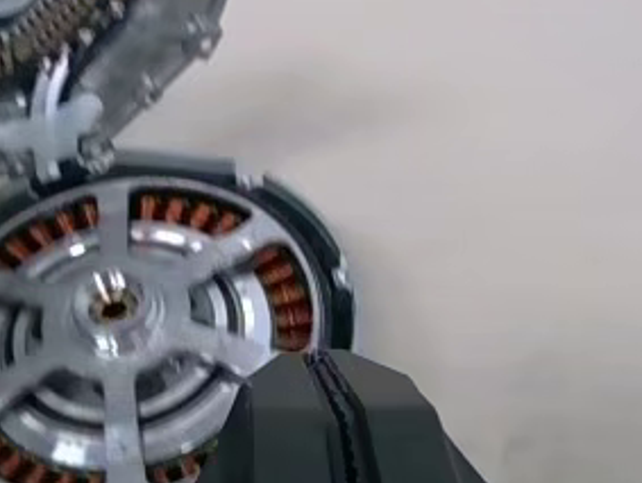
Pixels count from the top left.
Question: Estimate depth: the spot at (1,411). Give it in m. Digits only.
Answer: 0.164

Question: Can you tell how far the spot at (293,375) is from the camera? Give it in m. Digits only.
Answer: 0.086

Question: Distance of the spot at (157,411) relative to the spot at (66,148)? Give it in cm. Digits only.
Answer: 6.4

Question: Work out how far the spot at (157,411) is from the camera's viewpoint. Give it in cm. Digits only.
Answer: 16.5

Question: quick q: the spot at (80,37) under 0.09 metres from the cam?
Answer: nope

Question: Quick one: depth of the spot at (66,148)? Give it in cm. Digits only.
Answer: 19.2

